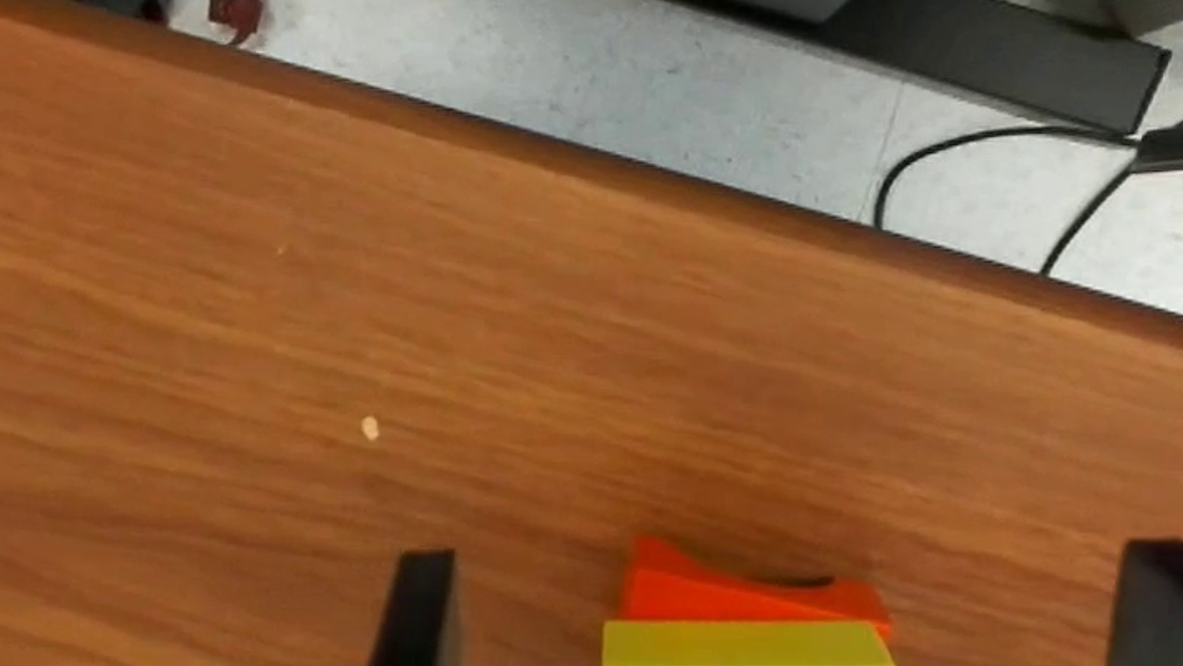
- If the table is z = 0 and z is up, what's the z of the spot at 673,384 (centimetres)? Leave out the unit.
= 0.0
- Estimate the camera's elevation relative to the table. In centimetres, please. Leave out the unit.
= 29.1
